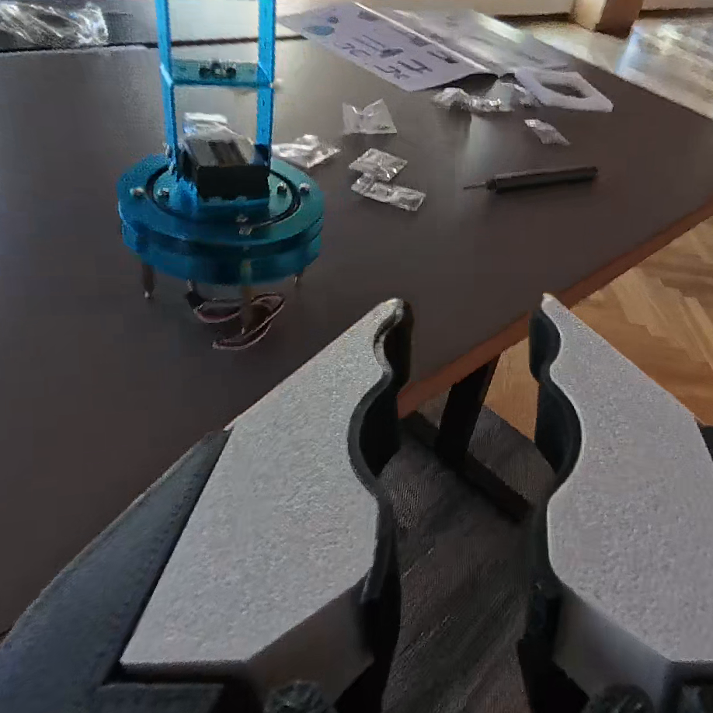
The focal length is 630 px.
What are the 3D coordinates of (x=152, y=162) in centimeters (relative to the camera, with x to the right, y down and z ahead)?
(-12.4, -12.3, 43.4)

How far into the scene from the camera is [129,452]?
1.158ft

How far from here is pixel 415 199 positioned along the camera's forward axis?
601 millimetres

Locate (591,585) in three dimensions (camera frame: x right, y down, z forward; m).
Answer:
(0.027, 0.026, 0.067)

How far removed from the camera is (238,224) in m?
0.392

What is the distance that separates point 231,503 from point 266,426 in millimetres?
16

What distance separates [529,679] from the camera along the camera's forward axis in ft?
4.193

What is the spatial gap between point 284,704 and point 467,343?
15.77 inches

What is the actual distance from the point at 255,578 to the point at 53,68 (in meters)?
0.763

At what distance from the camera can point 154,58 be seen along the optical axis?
30.39 inches

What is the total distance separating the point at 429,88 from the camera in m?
0.851

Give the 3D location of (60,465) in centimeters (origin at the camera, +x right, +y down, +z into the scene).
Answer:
(-14.1, 5.5, 34.4)

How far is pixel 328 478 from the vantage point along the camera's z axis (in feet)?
0.289

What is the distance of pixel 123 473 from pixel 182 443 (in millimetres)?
32

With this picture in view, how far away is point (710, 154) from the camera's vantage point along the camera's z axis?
0.834 meters

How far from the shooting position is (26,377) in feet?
1.265
